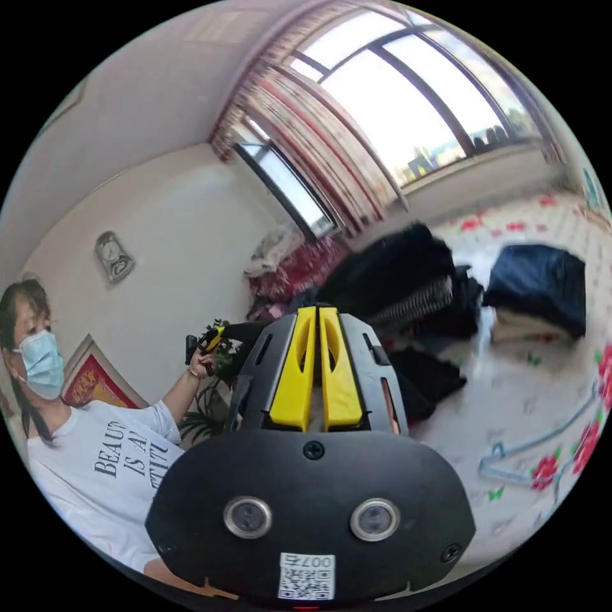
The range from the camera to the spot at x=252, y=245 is 7.1 ft.
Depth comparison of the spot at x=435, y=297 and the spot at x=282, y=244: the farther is the spot at x=282, y=244.
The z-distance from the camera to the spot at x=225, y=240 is 6.4 ft.
